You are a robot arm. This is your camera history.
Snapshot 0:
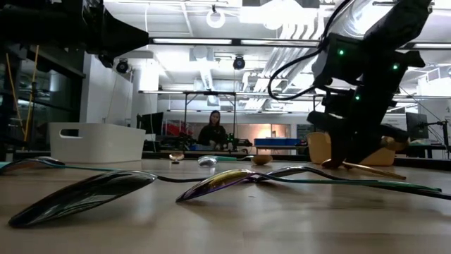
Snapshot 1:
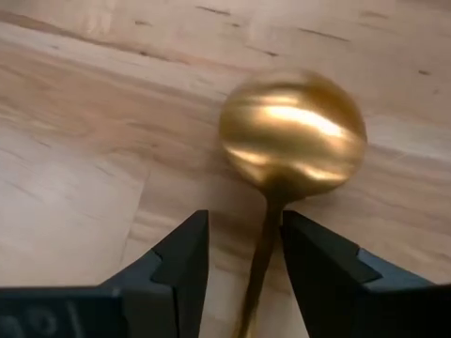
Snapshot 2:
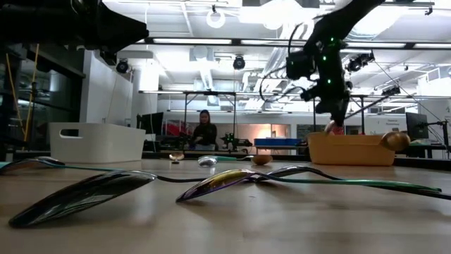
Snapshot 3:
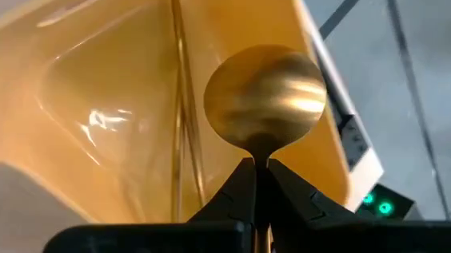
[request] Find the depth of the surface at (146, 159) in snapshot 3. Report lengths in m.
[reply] 0.190
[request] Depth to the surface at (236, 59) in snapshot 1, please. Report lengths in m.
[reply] 0.117
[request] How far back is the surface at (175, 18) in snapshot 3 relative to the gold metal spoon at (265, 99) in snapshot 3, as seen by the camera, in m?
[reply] 0.076
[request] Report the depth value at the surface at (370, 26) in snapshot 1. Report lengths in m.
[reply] 0.114
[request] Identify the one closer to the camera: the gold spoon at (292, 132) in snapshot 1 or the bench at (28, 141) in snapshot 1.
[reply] gold spoon
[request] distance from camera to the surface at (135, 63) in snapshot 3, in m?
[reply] 0.168
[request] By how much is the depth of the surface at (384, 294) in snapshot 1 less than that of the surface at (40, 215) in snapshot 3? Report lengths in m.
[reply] 0.119
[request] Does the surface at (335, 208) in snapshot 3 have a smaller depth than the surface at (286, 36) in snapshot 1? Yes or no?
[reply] yes
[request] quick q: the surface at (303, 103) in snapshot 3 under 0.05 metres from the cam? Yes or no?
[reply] no
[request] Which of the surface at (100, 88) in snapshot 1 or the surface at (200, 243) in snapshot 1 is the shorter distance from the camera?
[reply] surface at (200, 243) in snapshot 1
